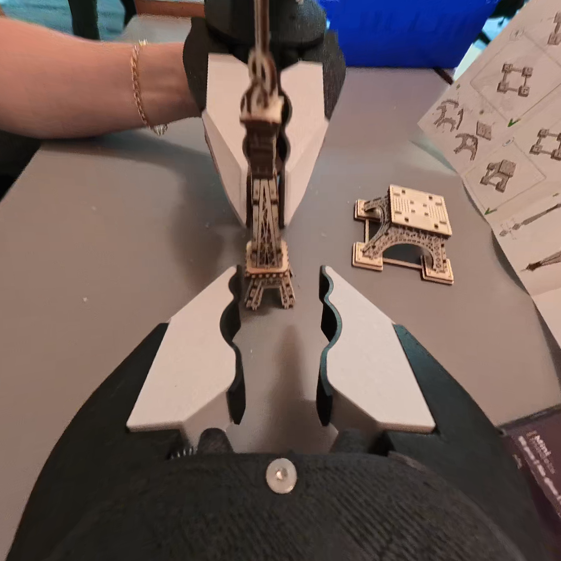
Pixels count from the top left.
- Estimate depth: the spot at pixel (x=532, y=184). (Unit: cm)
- 24.7 cm.
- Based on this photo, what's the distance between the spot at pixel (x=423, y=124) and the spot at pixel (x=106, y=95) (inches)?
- 13.8 in.
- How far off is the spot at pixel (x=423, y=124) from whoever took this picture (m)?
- 0.340 m.
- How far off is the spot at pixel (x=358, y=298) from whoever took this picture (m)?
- 0.105 m.
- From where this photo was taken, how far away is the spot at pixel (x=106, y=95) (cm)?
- 25.4 cm.
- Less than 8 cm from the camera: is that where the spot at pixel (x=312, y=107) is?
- No.
